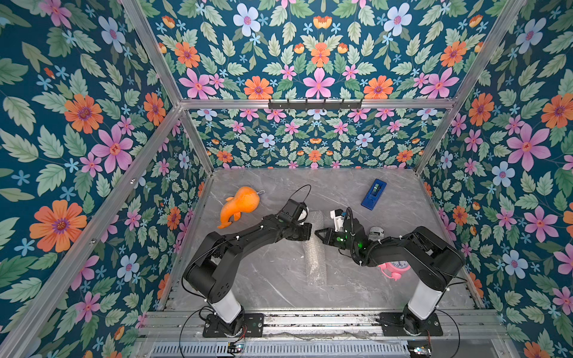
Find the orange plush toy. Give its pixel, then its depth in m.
(246, 199), 0.999 m
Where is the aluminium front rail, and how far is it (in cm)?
(154, 325), 76.8 cm
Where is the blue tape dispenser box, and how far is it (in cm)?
(369, 201), 102.5 cm
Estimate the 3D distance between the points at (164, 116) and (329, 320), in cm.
100.6
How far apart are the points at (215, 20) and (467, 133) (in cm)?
104.4
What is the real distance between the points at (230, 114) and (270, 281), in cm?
75.2
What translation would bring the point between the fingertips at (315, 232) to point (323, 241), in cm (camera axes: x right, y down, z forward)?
2.5, 1.8, -9.0
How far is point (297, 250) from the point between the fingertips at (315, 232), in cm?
11.0
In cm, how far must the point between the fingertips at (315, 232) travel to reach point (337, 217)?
12.0
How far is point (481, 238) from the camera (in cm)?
85.3
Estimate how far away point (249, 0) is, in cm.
68.7
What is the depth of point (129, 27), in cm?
70.6
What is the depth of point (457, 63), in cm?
84.1
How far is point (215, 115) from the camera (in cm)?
100.7
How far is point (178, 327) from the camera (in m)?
0.764
